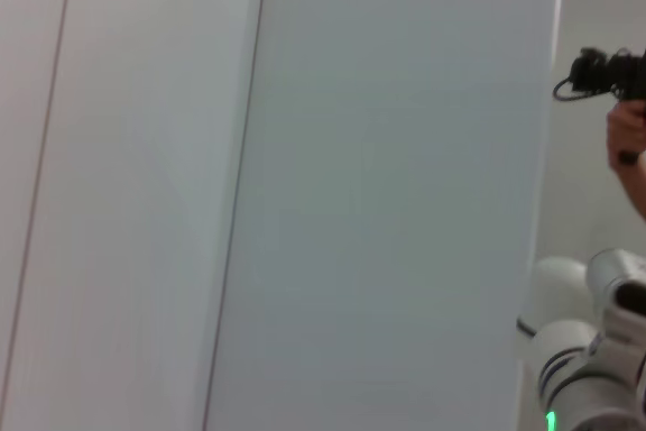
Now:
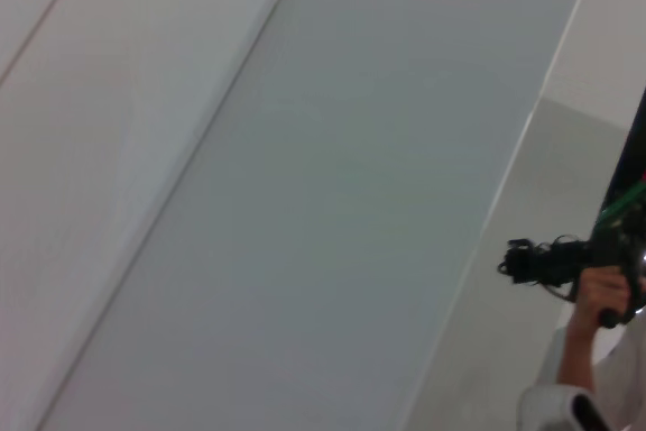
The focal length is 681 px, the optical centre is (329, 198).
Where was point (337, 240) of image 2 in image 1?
[404, 180]
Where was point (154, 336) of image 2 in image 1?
[270, 322]
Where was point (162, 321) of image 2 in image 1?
[272, 307]
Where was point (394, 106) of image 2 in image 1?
[415, 26]
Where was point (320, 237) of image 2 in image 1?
[387, 182]
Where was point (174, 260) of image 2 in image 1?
[262, 250]
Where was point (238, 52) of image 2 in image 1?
[247, 33]
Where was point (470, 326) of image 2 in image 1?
[579, 181]
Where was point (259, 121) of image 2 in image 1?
[292, 92]
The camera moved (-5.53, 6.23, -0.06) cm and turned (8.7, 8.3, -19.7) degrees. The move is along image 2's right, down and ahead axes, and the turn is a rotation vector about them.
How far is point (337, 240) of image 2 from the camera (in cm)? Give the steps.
In image 1: (404, 180)
Lens distortion: small
Corrected for the turn = (404, 180) rotated by (-8.7, -8.3, 19.7) degrees = (291, 291)
Disparity in y = 291 - 240 = 51 px
Pixels from centre = 291 - 198 = 93 px
Depth = (focal length * move down - pixels from centre * move ahead) / disparity = (681 * 6.23 - 93 * (-0.06)) / 51 = (4242.63 - (-5.58)) / 51 = 4248.21 / 51 = 83.3 cm
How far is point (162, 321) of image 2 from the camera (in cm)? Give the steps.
In image 1: (272, 307)
Lens distortion: small
Corrected for the turn = (272, 307) rotated by (-8.7, -8.3, 19.7) degrees = (114, 374)
Disparity in y = 374 - 321 = 53 px
Pixels from centre = 374 - 198 = 176 px
Depth = (focal length * move down - pixels from centre * move ahead) / disparity = (681 * 6.23 - 176 * (-0.06)) / 53 = (4242.63 - (-10.56)) / 53 = 4253.19 / 53 = 80.2 cm
